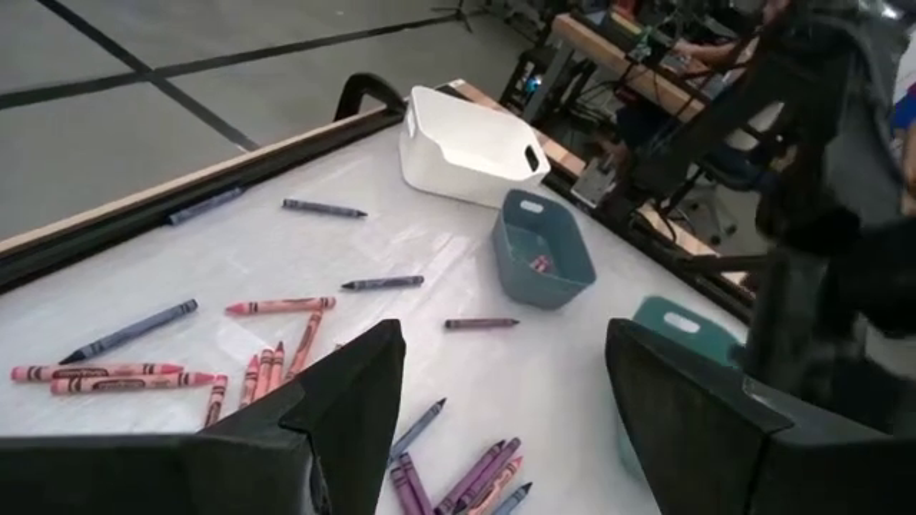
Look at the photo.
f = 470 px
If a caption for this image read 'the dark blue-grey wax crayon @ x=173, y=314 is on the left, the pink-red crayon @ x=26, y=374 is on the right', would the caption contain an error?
Yes
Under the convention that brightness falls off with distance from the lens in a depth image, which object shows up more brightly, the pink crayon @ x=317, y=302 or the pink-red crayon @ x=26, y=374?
The pink-red crayon
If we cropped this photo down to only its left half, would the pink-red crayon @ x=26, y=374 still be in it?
Yes
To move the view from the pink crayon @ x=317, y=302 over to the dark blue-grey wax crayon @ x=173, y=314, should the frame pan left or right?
Left
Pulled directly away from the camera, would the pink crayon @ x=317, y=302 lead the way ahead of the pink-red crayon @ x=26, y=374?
Yes
